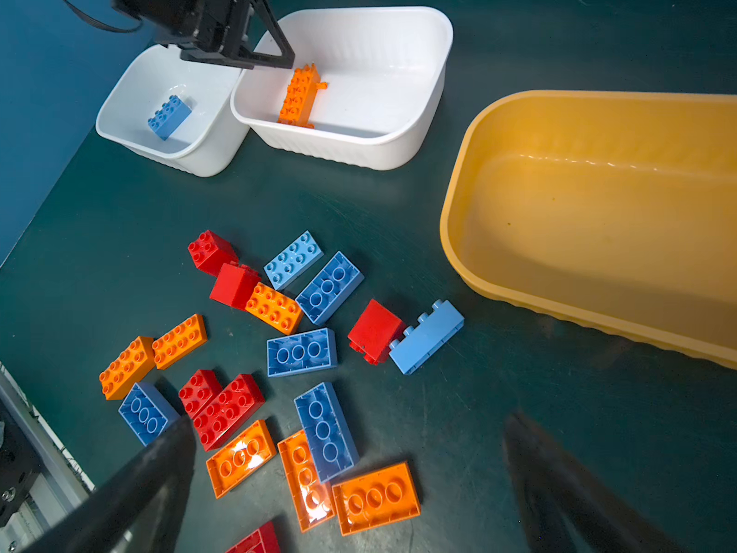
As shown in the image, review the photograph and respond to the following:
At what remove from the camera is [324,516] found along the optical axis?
259 millimetres

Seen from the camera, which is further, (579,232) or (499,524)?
(579,232)

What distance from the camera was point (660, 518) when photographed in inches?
8.92

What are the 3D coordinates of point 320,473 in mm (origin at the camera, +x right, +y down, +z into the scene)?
(-40, 150, 256)

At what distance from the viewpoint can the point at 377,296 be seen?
0.315 metres

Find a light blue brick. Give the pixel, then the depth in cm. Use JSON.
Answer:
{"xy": [426, 338], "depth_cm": 26.0}

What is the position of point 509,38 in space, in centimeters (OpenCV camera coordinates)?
(16.3, -26.0, 37.2)

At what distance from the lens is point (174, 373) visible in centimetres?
34.1

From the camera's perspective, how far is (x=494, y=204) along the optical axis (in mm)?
312

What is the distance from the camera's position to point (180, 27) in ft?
0.812

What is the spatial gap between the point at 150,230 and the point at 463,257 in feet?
1.393

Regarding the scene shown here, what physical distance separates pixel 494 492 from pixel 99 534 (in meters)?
0.262

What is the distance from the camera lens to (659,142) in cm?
26.8

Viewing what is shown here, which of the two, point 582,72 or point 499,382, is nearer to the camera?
point 499,382

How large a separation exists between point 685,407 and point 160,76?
0.724 metres

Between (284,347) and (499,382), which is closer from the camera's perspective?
(499,382)

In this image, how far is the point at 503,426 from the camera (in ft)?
0.851

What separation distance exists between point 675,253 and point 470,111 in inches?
8.57

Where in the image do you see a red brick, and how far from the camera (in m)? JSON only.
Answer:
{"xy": [374, 330], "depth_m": 0.274}
